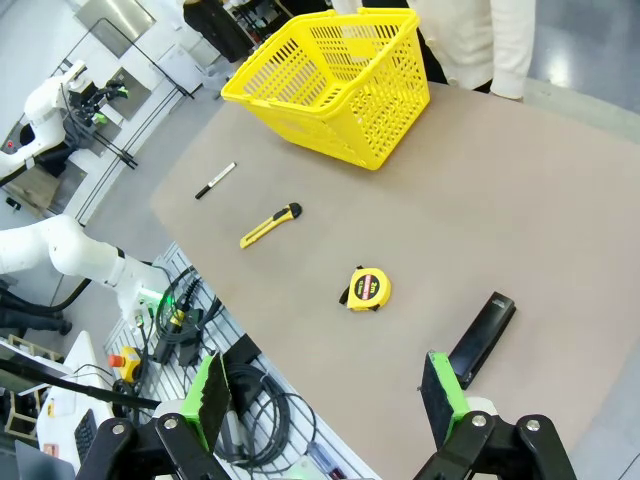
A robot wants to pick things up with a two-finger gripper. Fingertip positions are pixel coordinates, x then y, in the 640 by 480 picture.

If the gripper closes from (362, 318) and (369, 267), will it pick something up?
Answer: Yes

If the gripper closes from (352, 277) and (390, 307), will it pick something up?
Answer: Yes

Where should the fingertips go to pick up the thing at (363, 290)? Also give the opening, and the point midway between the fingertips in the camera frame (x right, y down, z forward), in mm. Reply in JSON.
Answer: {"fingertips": [[350, 317], [391, 271]], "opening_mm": 87, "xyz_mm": [74, 66, 513]}

